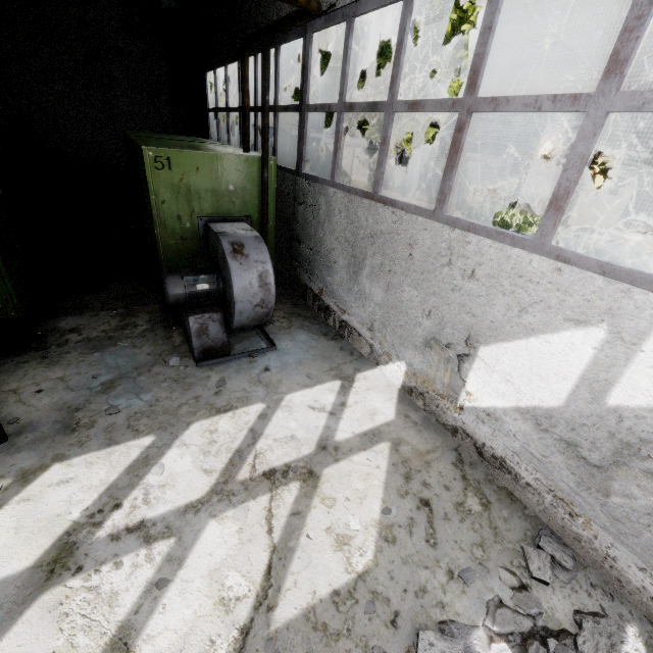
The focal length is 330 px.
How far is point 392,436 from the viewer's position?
439cm

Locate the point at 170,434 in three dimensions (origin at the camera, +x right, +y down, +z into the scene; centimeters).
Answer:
(-193, 133, 405)

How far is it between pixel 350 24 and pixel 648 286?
17.2ft

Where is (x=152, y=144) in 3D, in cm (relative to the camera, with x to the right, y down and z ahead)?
(-274, -287, 515)

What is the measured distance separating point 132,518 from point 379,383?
3627mm

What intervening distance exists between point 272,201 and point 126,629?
18.8ft

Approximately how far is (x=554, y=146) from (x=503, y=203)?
258 inches

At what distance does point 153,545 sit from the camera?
2973 mm

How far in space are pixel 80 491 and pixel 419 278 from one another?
461cm

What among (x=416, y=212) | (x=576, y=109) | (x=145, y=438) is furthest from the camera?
(x=416, y=212)

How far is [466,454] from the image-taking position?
4.25 metres

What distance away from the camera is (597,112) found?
262 cm

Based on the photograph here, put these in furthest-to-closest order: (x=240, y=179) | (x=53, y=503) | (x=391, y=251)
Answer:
(x=240, y=179), (x=391, y=251), (x=53, y=503)

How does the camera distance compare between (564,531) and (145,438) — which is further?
(145,438)

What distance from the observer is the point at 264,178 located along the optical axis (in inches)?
205

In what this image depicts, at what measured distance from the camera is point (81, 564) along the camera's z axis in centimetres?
279

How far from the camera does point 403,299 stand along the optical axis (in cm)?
485

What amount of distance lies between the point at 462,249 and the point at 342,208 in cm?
263

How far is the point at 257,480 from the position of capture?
11.9 feet

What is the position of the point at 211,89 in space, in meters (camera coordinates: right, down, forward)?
(-8.03, -16.59, 22.83)

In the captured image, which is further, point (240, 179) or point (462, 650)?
point (240, 179)

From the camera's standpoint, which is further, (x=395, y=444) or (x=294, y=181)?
(x=294, y=181)

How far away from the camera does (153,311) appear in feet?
21.5
